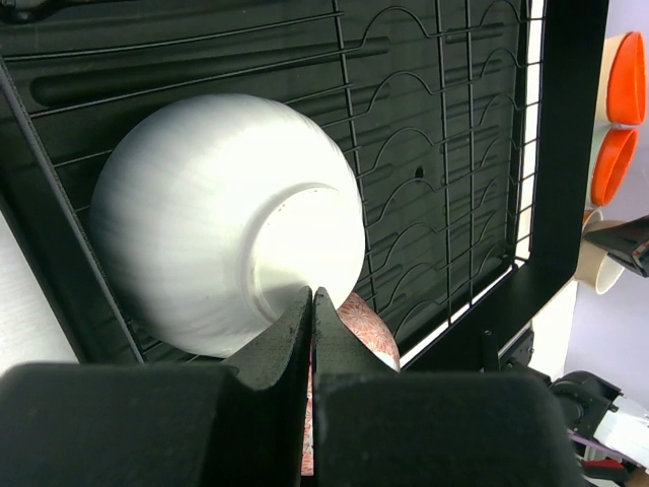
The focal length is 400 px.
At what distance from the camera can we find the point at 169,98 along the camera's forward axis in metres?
0.183

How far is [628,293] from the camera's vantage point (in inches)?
28.50

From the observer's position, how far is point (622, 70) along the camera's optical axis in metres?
0.470

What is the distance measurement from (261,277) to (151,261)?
1.49 inches

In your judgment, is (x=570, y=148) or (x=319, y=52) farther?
(x=570, y=148)

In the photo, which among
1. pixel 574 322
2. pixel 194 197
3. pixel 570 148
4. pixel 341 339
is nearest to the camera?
pixel 341 339

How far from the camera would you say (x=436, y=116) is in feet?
1.064

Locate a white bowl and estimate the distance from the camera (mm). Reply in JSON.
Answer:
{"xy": [203, 213], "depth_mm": 133}

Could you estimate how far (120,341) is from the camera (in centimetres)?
19.3

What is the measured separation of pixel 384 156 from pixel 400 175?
26 millimetres

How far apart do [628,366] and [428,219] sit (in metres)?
0.704

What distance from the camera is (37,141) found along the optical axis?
0.338 feet

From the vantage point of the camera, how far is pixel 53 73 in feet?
0.501

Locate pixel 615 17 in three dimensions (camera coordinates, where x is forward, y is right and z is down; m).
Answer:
(0.535, 0.388, -0.313)

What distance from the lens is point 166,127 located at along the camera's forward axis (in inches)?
5.67

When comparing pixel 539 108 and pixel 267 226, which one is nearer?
pixel 267 226

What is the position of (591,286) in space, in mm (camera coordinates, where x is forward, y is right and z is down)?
(567, 377, 58)

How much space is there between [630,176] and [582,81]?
404 mm
